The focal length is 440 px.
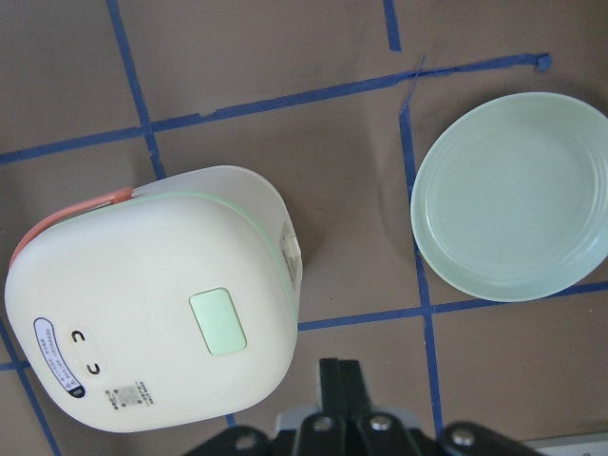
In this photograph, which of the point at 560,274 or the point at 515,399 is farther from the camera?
the point at 515,399

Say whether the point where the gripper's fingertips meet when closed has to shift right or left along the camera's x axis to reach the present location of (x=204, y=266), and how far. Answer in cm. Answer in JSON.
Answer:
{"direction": "left", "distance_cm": 7.5}

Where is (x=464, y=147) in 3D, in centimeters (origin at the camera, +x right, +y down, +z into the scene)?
(14.0, -7.0, 40.0)

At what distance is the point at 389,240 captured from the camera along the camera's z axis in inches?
17.63

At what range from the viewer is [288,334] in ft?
0.972

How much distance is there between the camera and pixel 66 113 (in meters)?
0.426

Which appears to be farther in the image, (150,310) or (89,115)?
(89,115)

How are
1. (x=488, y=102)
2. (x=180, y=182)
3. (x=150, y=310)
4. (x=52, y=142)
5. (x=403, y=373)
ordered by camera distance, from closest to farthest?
1. (x=150, y=310)
2. (x=180, y=182)
3. (x=488, y=102)
4. (x=52, y=142)
5. (x=403, y=373)

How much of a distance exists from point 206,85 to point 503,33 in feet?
0.886

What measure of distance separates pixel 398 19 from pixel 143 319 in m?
0.320

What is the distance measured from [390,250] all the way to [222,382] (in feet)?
0.745

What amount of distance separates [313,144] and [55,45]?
0.257 m

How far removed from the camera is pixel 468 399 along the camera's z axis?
1.644 feet

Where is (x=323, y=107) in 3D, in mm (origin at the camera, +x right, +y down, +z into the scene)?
(13, -110, 411)

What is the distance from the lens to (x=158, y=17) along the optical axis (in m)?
0.394

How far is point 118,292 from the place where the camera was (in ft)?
0.894

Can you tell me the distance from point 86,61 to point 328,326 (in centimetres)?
35.8

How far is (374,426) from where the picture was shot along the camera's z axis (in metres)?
0.112

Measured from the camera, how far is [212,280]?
0.882ft

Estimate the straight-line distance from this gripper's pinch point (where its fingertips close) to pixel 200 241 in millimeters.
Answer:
140

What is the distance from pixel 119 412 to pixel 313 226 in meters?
0.237

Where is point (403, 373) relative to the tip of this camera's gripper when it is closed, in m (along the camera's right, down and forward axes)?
(0.095, 0.108, 0.336)

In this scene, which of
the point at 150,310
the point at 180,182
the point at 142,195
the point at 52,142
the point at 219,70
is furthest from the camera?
the point at 52,142

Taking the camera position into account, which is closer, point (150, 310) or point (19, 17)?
point (150, 310)

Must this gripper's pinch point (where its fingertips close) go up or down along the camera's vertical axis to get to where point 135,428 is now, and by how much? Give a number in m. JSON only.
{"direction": "down", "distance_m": 0.086}

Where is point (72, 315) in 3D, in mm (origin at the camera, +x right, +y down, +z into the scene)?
(-151, 58, 279)

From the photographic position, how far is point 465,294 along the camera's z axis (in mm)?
461
